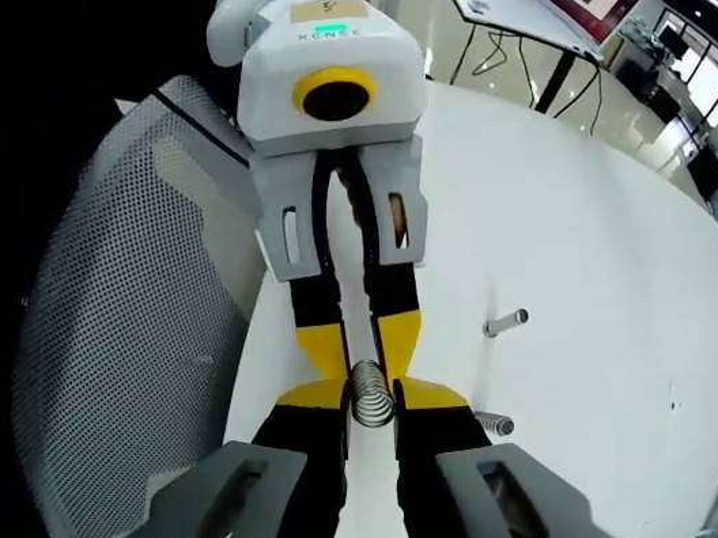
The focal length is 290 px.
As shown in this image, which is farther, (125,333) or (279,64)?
(125,333)

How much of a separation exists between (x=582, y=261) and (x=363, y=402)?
0.326 metres

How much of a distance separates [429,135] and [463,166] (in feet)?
0.212

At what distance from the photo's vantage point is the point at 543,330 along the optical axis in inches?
9.63

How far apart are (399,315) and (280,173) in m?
0.085

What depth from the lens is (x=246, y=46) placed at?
81 millimetres

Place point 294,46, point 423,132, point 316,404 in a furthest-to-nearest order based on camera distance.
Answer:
point 423,132 → point 316,404 → point 294,46

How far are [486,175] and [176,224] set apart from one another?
337mm

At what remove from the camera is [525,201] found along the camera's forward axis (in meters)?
0.305

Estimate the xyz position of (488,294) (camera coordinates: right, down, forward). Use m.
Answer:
(0.126, 0.025, 0.260)

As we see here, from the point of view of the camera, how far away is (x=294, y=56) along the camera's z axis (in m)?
0.066

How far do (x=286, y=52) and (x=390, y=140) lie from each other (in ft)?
0.231

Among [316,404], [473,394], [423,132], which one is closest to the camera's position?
[316,404]

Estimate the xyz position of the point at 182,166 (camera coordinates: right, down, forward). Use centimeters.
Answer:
(-14.2, -8.1, 19.0)

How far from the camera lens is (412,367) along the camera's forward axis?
234 millimetres

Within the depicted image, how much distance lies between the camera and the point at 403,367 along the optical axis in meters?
0.130

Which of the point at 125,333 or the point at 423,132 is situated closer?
the point at 125,333

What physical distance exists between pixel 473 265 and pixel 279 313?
0.192 m

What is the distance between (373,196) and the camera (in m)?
0.131

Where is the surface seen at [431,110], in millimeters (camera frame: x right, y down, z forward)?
(105, -228, 363)

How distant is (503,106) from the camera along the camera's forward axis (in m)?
0.381

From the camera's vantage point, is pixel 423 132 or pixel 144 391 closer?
pixel 144 391

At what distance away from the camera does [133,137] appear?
14.2 centimetres
